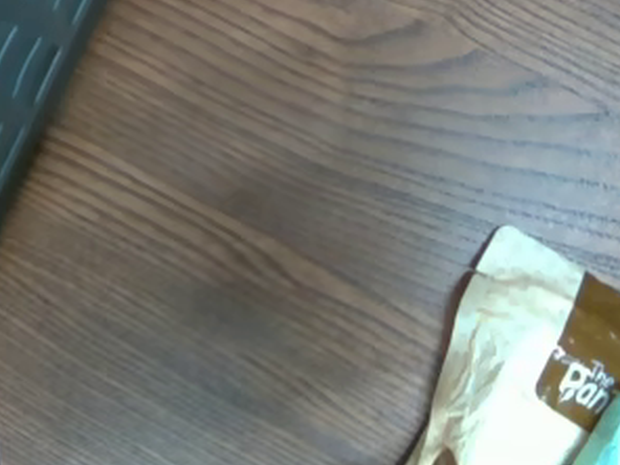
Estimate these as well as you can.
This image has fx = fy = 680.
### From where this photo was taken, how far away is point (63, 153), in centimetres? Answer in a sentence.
Point (63, 153) appears at a camera distance of 33cm.

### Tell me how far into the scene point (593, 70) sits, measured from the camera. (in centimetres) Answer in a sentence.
The distance between the lens and point (593, 70) is 31cm.

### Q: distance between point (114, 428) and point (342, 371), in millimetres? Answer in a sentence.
Taking depth into account, point (114, 428) and point (342, 371) are 116mm apart.

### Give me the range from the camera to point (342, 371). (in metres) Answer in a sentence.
Point (342, 371) is at a depth of 0.32m.

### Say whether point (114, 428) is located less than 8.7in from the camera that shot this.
No.

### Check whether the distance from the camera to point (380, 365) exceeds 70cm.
No.

